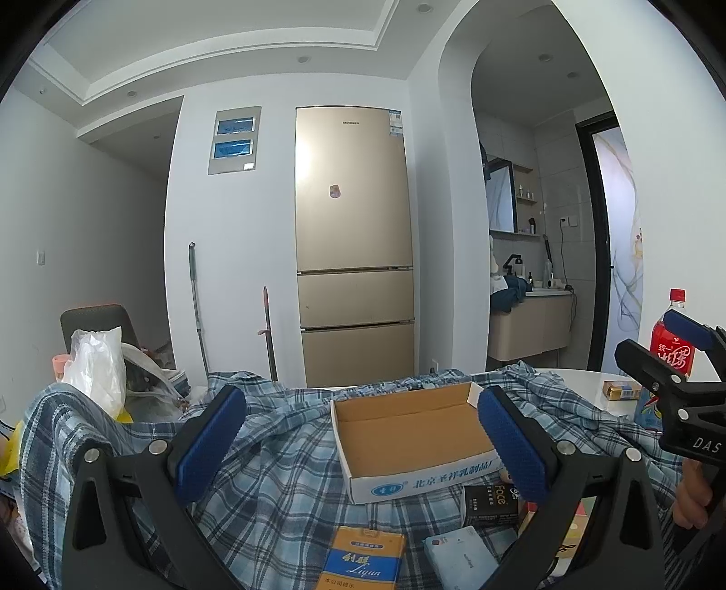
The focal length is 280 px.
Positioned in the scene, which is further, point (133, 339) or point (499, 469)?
point (133, 339)

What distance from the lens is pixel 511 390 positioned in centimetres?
43.1

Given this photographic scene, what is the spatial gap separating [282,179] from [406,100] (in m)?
1.102

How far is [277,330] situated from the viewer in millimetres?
1668

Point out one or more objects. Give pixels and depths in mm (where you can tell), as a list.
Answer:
- white plastic bag [96,368]
- chair [99,322]
- empty shallow cardboard box [408,430]: 372 mm
- fridge [353,245]: 1195 mm
- blue plaid shirt [281,459]: 307 mm

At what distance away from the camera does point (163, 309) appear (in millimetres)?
3049

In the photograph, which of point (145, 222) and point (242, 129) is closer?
point (242, 129)

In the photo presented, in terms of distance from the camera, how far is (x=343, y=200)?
116.1 centimetres

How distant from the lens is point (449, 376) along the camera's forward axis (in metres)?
0.577

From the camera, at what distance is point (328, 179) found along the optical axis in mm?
1136

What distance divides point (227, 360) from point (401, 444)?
1.594 metres

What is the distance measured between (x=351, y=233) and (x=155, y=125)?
7.637ft

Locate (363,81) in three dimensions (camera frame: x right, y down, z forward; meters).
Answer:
(0.000, -1.650, 1.558)

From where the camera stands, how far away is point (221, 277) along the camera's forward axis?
5.122ft

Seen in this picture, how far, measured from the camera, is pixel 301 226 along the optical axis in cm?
114.3

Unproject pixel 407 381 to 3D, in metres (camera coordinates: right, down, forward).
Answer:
(0.090, 0.153, 0.545)

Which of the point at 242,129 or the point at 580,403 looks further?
the point at 242,129

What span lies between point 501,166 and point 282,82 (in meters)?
1.807
